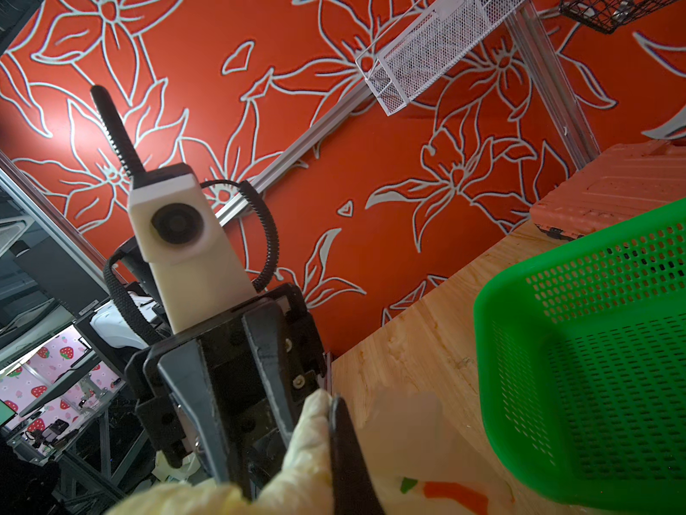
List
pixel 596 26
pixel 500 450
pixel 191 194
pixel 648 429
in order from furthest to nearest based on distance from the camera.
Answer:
pixel 596 26 > pixel 648 429 > pixel 500 450 > pixel 191 194

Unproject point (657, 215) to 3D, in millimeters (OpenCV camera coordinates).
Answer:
(341, -43, 328)

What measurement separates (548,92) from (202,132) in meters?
0.746

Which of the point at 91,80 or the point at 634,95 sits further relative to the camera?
the point at 91,80

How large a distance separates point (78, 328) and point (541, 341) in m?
0.628

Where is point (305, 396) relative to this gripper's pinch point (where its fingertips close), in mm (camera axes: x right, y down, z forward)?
(-16, 17, 50)

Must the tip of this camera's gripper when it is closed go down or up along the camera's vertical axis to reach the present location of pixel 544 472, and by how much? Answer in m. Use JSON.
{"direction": "down", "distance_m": 0.104}

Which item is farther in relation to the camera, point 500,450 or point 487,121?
point 487,121

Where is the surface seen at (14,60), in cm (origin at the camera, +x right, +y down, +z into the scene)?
(-67.5, -37.6, 54.8)

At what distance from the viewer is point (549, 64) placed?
60.0 cm

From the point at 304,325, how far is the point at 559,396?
34.1 centimetres

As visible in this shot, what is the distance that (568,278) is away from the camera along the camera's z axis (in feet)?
1.250

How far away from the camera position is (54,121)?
583 millimetres

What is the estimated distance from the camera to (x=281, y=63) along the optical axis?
1.923 feet

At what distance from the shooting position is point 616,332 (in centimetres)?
36.0

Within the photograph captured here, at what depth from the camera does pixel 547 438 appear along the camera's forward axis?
30.8cm

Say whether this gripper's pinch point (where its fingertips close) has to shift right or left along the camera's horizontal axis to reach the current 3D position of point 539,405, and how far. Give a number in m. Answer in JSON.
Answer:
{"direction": "right", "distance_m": 0.223}

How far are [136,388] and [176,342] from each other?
0.125 feet

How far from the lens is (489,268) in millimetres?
611

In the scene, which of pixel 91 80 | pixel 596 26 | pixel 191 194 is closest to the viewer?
pixel 191 194

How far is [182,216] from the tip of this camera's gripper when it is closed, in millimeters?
122

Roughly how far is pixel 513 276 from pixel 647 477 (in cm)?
20.9

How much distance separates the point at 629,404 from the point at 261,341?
1.227 feet

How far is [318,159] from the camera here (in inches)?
25.24

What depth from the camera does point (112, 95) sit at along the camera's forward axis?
0.578m

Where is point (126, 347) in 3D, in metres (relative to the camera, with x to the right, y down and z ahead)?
(-0.307, 0.118, 0.396)
